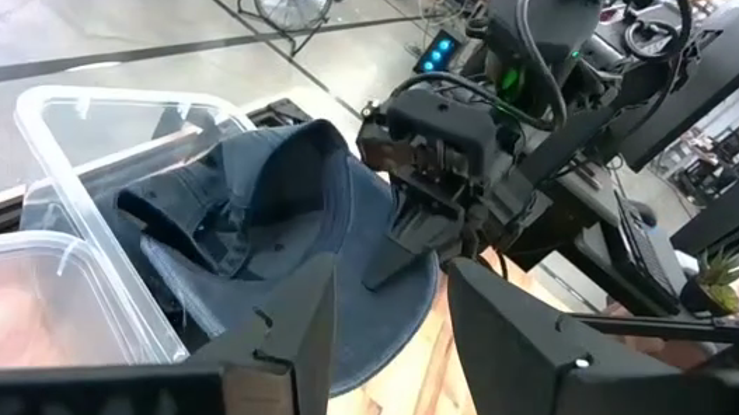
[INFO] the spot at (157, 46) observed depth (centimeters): 230.5
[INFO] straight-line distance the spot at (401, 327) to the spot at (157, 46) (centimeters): 249.5
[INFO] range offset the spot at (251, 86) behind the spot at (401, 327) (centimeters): 228.3
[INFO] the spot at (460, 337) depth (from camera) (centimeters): 9.8
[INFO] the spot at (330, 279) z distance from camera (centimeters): 9.2
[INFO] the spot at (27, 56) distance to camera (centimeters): 175.2
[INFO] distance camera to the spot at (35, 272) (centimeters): 32.2
